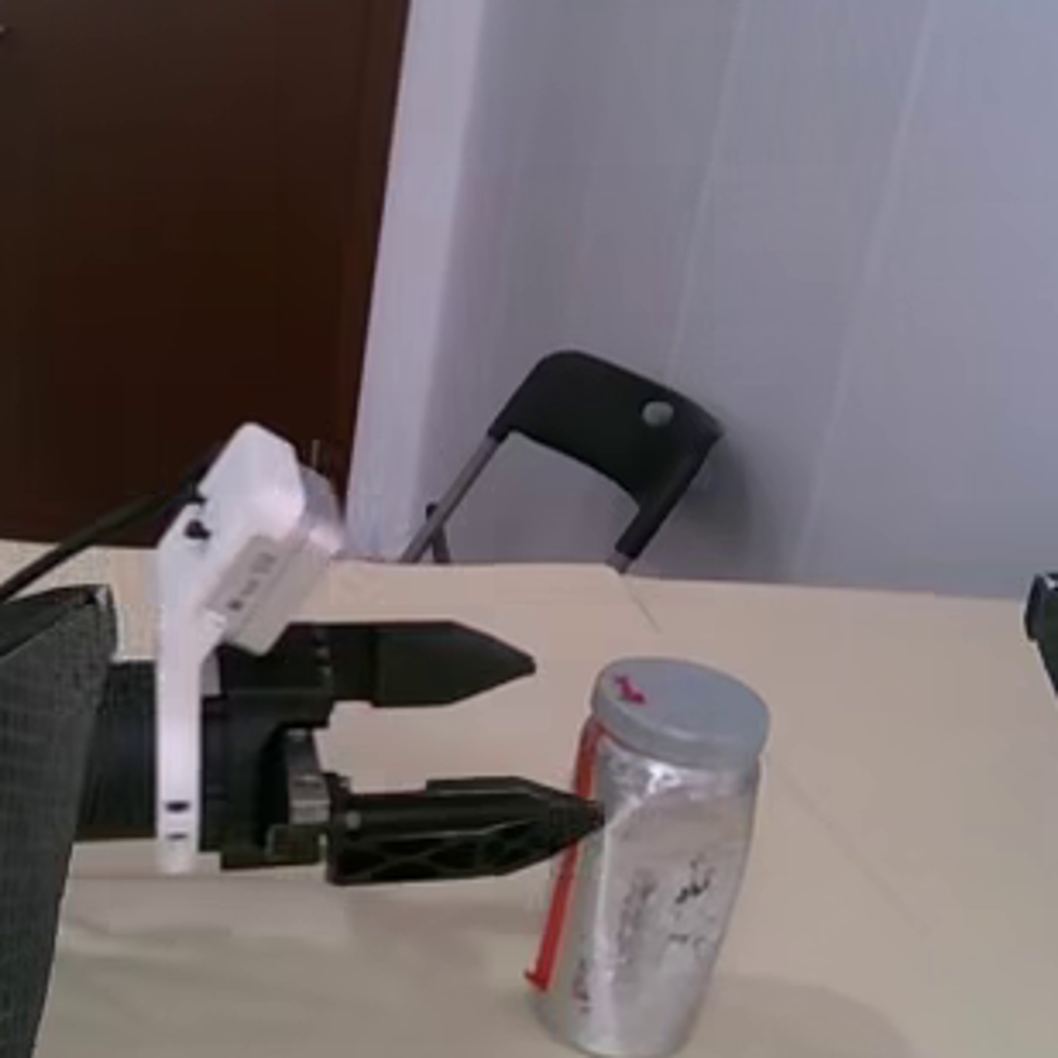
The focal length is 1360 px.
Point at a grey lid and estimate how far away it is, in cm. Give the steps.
Location: (681, 712)
Opposite edges: (597, 691), (767, 733)
Size in pixels = √((767 - 597)² + (733 - 691)²) = 175 px
Actual size ≈ 4.7 cm
Distance = focal length · actual size / size in pixels = 1360 · 4.7 / 175 = 36.5 cm
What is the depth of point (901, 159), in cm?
116.9
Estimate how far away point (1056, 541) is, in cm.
97.7
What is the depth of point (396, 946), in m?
0.417
